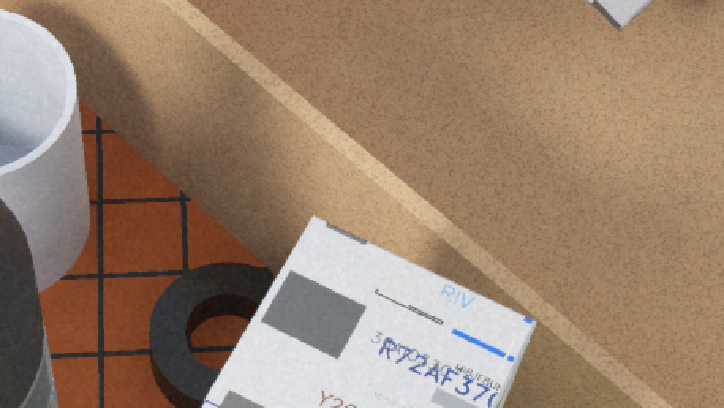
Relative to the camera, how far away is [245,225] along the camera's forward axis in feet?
2.115

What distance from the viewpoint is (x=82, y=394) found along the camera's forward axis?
0.623m

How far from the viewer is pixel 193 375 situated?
0.611 m

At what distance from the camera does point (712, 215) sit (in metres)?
0.683

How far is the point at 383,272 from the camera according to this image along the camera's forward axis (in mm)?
440

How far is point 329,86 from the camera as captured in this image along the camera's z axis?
69.9 cm
